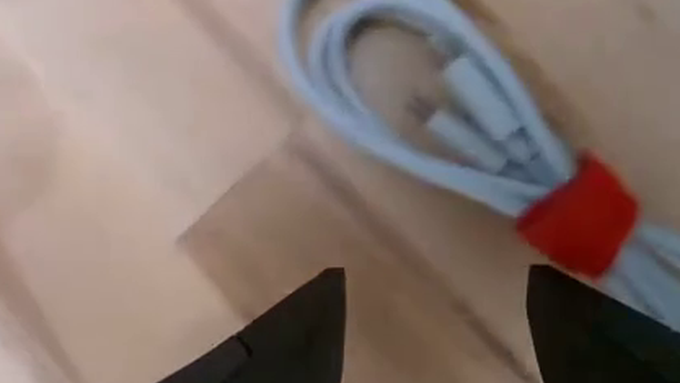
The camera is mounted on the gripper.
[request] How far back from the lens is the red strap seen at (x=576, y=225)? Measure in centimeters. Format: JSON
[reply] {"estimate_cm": 10.5}
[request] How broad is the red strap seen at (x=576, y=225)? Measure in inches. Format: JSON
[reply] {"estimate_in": 0.8}
